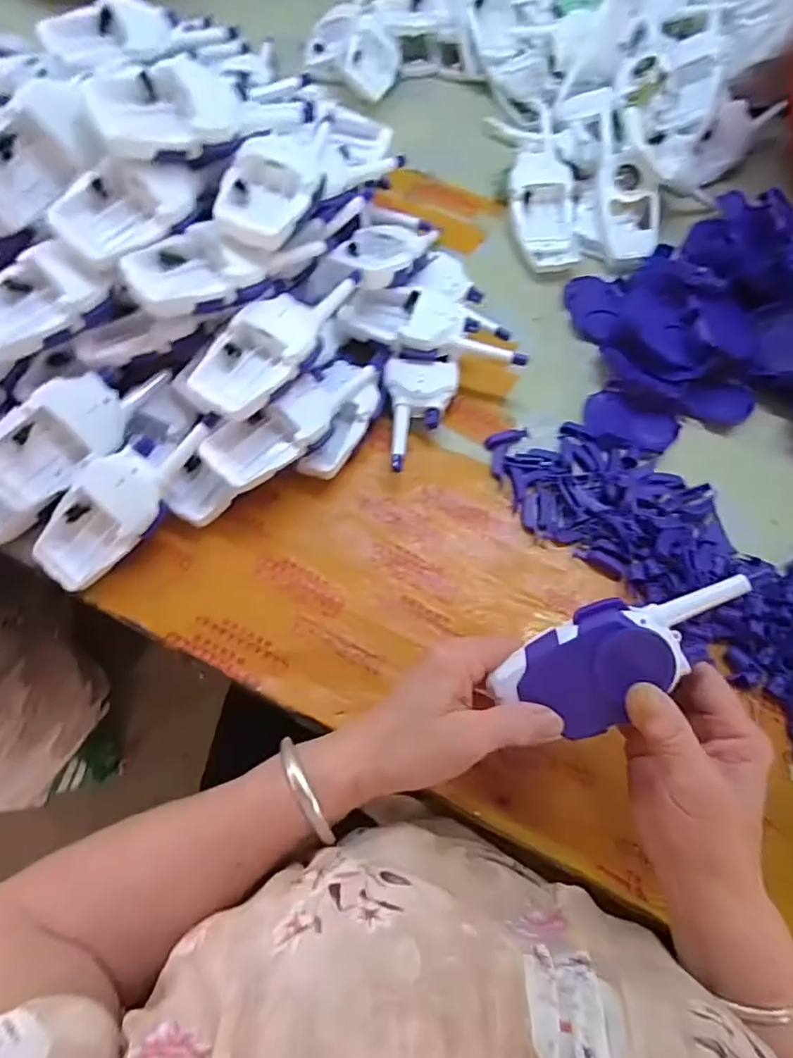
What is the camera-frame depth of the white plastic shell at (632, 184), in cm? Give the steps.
Edges: (613, 99), (621, 271)
Real size parallel to the image plane ~ 17.8 cm
Size in pixels = sqrt((621 - 613)**2 + (271 - 99)**2) = 172 px
Focal length ~ 550 px
Distance from the camera = focal length * real size / size in pixels = 550 * 17.8 / 172 = 56.9 cm
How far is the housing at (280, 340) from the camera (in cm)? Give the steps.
Edges: (349, 278), (231, 420)
Real size parallel to the image plane ~ 14.3 cm
Size in pixels = sqrt((349 - 231)**2 + (420 - 278)**2) = 185 px
Distance from the camera = focal length * real size / size in pixels = 550 * 14.3 / 185 = 42.5 cm
